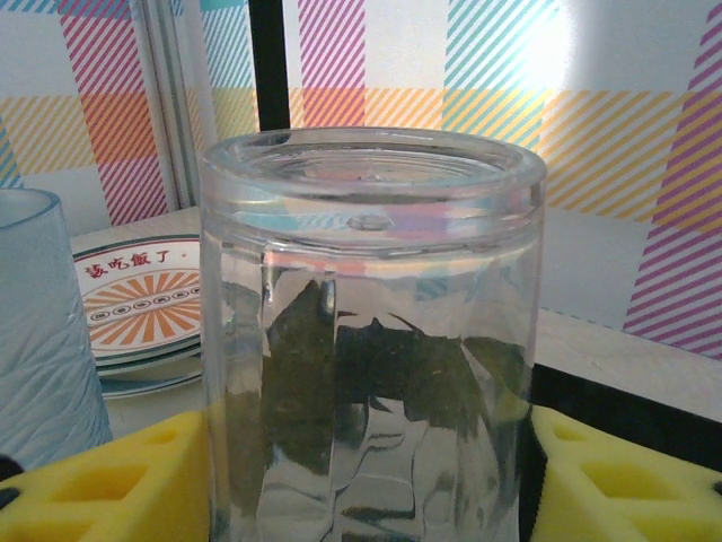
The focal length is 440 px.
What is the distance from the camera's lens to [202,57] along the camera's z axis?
0.58 metres

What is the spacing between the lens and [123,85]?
591mm

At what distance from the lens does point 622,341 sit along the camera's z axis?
316 mm

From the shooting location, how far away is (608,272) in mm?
341

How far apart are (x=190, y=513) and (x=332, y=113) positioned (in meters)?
0.44

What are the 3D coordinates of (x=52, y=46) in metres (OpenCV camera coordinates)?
(-0.360, -0.268, 0.521)

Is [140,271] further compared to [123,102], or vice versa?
[123,102]

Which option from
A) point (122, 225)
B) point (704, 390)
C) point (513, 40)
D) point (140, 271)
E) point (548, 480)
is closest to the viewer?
point (548, 480)

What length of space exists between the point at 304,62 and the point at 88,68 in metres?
0.30

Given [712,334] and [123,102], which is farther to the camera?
[123,102]

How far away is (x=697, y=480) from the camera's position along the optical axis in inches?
2.55

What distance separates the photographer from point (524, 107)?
34.4cm

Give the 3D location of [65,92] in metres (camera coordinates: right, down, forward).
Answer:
(-0.359, -0.223, 0.543)

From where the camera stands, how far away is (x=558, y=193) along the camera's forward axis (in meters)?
0.35

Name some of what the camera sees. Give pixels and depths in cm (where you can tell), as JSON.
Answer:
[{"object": "bluish tumbler", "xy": [40, 329], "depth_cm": 14.3}, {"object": "clear tumbler", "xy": [371, 338]}, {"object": "orange-patterned plate", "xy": [140, 299], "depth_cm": 34.1}]

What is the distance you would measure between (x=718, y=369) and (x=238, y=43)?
1.833ft

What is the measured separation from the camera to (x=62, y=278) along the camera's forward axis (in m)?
0.15

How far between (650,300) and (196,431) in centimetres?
34.9
